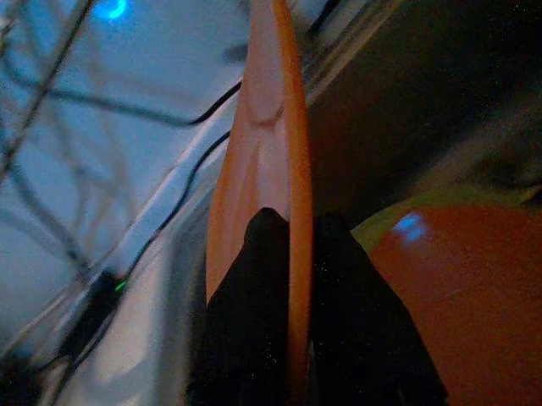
Which one is more distant from the lens: the point at (x=104, y=150) or the point at (x=77, y=315)?
Options: the point at (x=77, y=315) | the point at (x=104, y=150)
the point at (x=77, y=315)
Which one is more distant from the lens: the point at (x=383, y=53) or the point at (x=148, y=189)?
Options: the point at (x=383, y=53) | the point at (x=148, y=189)
the point at (x=148, y=189)
Which one is more distant from the lens: the point at (x=91, y=220) or the point at (x=32, y=56)?
Options: the point at (x=32, y=56) | the point at (x=91, y=220)
the point at (x=91, y=220)
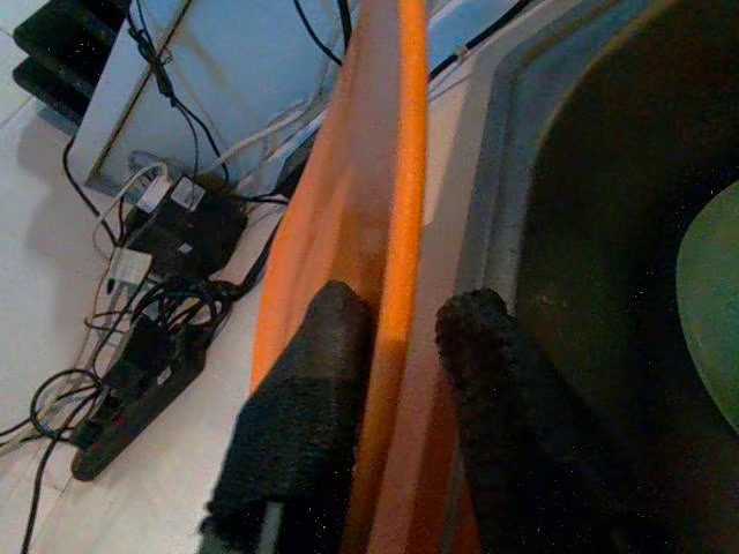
Which one is more distant from the lens: the point at (x=297, y=391) or the point at (x=239, y=202)?
Options: the point at (x=297, y=391) | the point at (x=239, y=202)
the point at (x=239, y=202)
Which one is more distant from the lens: the point at (x=209, y=326) or the point at (x=448, y=334)?
Options: the point at (x=209, y=326) | the point at (x=448, y=334)
the point at (x=209, y=326)
Which one is more distant from the lens: the point at (x=30, y=259) or the point at (x=490, y=298)?
Options: the point at (x=30, y=259) | the point at (x=490, y=298)
the point at (x=30, y=259)
